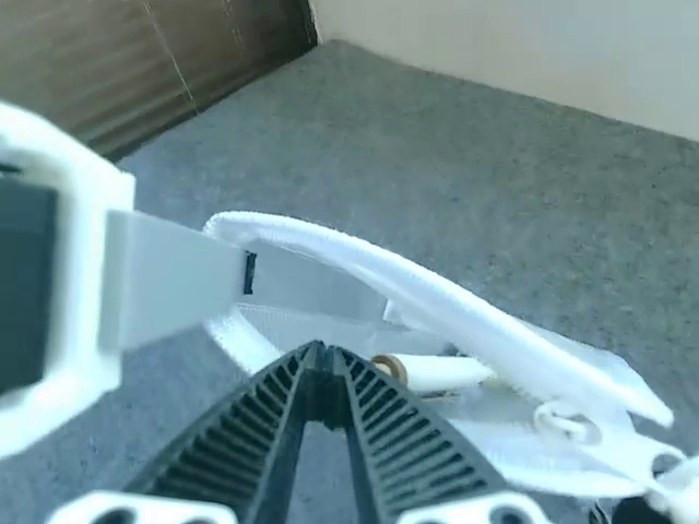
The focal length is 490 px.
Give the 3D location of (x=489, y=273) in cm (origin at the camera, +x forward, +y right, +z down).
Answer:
(32.7, 8.4, 0.7)

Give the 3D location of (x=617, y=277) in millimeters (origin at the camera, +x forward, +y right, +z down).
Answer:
(306, 157, 9)

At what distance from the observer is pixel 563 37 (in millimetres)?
432

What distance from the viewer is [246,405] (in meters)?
0.10

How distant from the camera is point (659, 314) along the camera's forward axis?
0.933 ft

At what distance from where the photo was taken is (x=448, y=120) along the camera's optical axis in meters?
0.45

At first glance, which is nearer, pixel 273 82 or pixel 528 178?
pixel 528 178

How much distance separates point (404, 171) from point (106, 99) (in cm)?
38.8

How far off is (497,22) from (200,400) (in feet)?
1.39

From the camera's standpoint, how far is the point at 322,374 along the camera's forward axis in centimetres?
12.2

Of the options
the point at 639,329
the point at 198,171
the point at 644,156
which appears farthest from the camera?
the point at 198,171

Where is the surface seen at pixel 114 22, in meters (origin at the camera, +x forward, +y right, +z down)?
(0.551, -0.279, -0.269)

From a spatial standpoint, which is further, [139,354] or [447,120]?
[447,120]

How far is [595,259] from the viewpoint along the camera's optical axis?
1.042 feet

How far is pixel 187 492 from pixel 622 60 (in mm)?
455

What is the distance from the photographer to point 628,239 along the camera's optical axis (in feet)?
1.06

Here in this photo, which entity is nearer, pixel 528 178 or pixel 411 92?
pixel 528 178

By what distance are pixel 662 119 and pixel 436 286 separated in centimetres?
37.3

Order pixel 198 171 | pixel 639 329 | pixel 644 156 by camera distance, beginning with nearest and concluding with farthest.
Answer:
1. pixel 639 329
2. pixel 644 156
3. pixel 198 171

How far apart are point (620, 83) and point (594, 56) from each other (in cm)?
3.2

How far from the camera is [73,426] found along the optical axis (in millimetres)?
314

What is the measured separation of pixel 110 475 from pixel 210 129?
35.9 cm

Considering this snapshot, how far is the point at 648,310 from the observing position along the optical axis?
28.7cm
